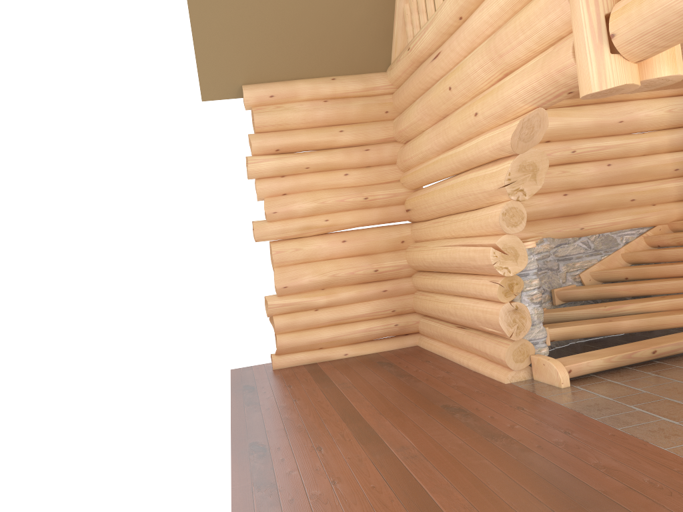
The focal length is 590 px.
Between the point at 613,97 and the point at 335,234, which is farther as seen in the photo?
the point at 335,234

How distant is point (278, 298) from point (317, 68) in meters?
3.60

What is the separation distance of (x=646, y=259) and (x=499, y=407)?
373 cm

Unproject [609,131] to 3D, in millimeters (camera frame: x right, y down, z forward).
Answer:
(3646, -1698, 8033)

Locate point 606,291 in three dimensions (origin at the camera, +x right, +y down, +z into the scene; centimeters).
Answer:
(341, 45, 762)

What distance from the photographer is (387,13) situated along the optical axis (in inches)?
348

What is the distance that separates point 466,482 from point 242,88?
688 centimetres

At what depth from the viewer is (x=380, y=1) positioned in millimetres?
8703

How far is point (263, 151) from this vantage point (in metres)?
9.02

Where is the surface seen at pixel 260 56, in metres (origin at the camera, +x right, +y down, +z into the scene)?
(-1.21, -2.97, 8.81)

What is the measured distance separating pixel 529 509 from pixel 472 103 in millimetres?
4325

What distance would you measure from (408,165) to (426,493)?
581 cm

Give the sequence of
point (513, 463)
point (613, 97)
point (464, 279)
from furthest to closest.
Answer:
point (613, 97) → point (464, 279) → point (513, 463)

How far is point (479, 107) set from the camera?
6.26 metres

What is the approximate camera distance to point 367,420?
19.2 ft

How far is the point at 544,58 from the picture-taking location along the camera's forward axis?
498 centimetres

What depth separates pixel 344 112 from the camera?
30.2 feet

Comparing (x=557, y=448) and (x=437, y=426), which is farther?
(x=437, y=426)

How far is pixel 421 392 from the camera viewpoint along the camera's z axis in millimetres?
6619

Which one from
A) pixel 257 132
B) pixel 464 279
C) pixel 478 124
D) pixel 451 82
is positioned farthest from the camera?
pixel 257 132

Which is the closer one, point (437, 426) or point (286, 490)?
point (286, 490)

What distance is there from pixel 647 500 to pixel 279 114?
23.4ft

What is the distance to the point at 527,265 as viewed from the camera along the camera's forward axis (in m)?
6.56
